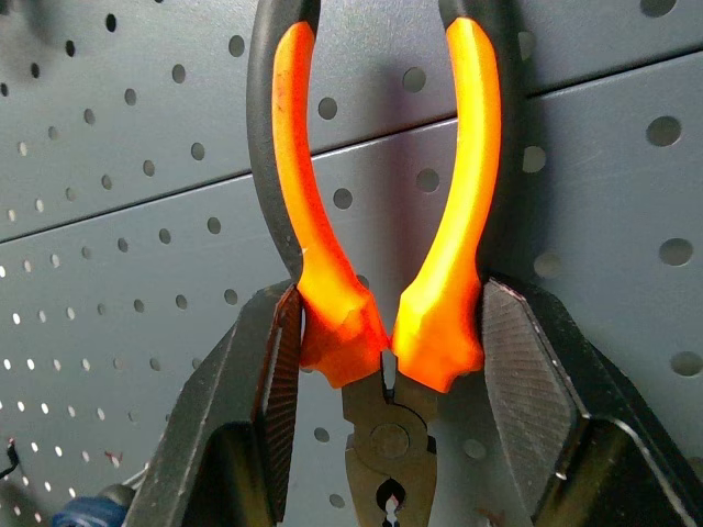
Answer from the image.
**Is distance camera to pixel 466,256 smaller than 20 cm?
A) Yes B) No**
A

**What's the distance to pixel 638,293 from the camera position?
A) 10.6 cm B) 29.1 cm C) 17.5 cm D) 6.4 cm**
A

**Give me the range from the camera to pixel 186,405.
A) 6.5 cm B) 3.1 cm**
A

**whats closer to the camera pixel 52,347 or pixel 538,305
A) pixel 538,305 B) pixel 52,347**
A

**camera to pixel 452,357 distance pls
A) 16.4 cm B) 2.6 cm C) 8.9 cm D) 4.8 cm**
C

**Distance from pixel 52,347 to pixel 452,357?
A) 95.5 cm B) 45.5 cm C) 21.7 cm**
C

